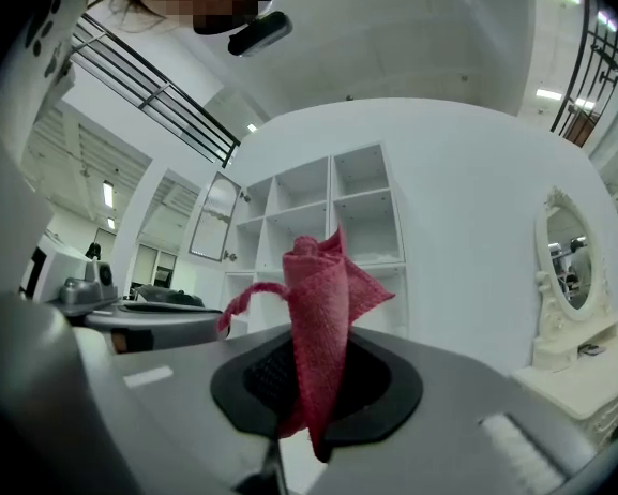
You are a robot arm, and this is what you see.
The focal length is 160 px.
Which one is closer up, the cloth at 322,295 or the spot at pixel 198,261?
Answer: Of the cloth at 322,295 and the spot at pixel 198,261, the camera is closer to the cloth at 322,295.
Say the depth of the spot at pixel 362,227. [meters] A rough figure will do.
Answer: The distance from the camera to the spot at pixel 362,227 is 0.83 m.
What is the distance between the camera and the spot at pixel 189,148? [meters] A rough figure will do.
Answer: The range from the camera to the spot at pixel 189,148 is 1.69 m.
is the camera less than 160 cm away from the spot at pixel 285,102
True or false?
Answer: False
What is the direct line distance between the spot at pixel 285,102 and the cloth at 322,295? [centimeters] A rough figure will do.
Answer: Between the spot at pixel 285,102 and the cloth at 322,295, the distance is 491 cm.
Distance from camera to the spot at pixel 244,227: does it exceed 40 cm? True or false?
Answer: True
